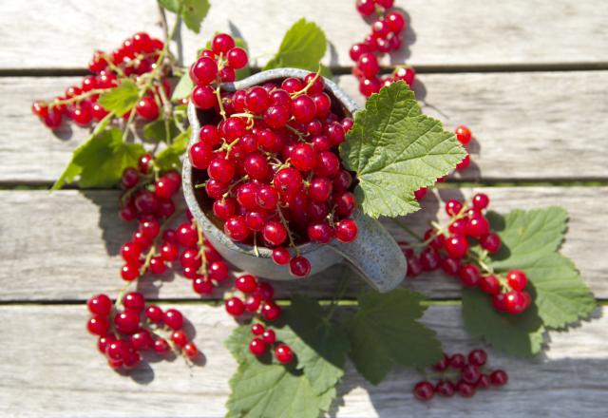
Question: Is the gray ceramic mug's width bigger than 0.05 m?
Answer: Yes

Question: How much jaw opening does the cup filled with berries require (m)? Digits only.
Answer: 0.070

Question: How long is the cup filled with berries in actual size (m)? Digits only.
Answer: 0.106

